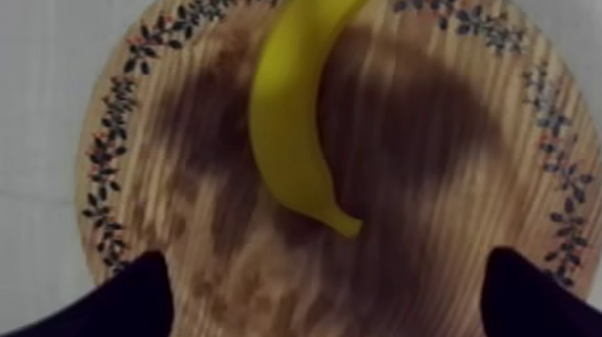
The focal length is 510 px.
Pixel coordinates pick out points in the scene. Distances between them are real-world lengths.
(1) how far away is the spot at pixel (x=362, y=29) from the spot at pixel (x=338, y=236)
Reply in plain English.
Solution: About 11.2 cm.
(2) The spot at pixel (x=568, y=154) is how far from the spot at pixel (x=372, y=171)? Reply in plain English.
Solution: They're about 10.5 cm apart.
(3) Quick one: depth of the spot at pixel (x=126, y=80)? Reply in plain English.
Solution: Its depth is about 27.8 cm.
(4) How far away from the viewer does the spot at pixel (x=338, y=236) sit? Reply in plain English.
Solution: I'd estimate 28.1 cm.
